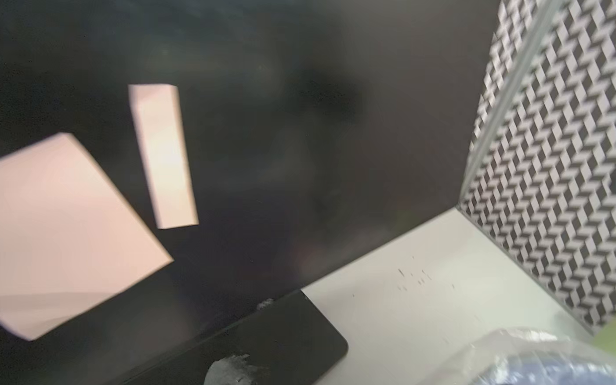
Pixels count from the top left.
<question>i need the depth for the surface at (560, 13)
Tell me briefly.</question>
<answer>Maybe 0.561 metres.</answer>
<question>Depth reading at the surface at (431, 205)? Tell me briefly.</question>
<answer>Somewhere near 0.381 metres.</answer>
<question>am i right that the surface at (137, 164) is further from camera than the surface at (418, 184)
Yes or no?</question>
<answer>no</answer>
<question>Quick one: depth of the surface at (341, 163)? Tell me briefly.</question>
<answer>Approximately 0.270 metres.</answer>
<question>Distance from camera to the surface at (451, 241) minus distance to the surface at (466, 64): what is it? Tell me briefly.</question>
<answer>0.372 metres.</answer>
